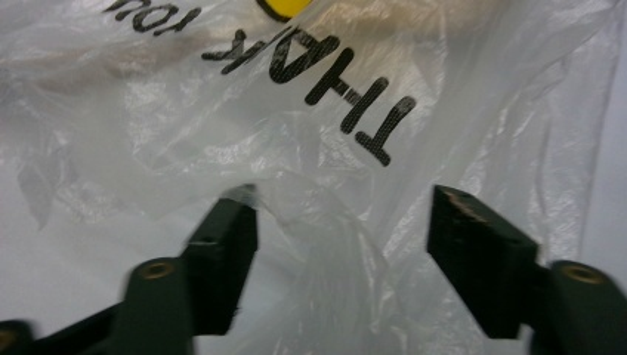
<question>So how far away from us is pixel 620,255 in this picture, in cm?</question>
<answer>13 cm</answer>
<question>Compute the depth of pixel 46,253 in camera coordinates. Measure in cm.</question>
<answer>13 cm</answer>
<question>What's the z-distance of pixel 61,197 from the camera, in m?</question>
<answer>0.15 m</answer>
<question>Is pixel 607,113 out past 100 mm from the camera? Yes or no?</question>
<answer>Yes</answer>
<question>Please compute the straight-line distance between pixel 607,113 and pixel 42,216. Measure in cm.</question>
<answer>28 cm</answer>
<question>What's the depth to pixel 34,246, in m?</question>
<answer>0.14 m</answer>
